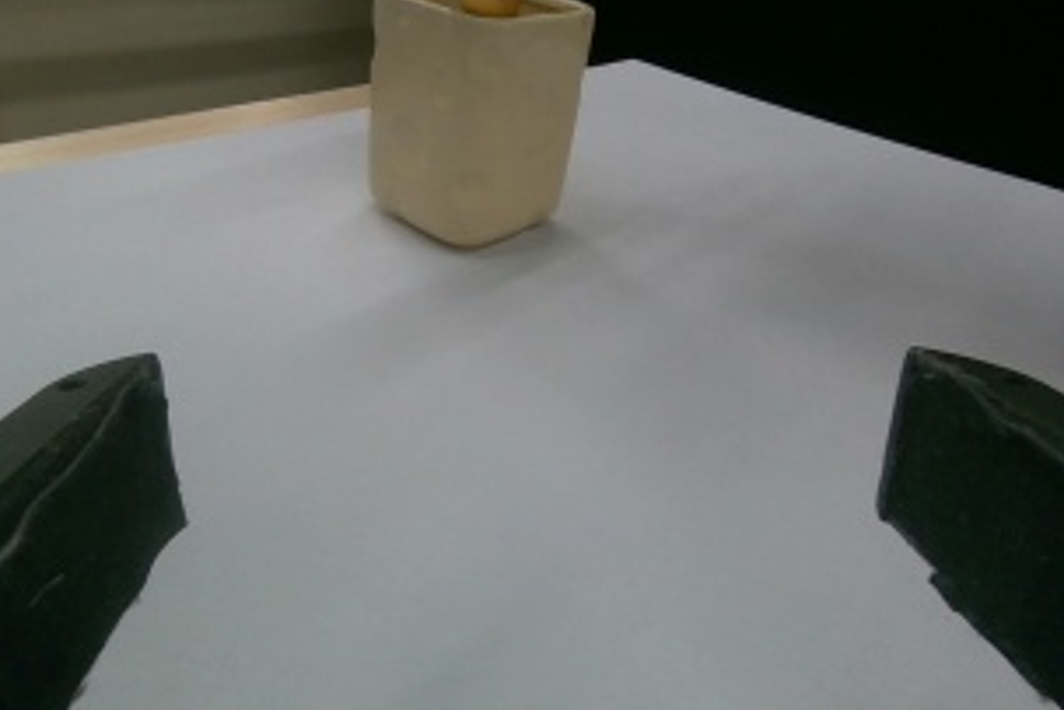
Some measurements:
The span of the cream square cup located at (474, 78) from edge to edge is 10 cm.
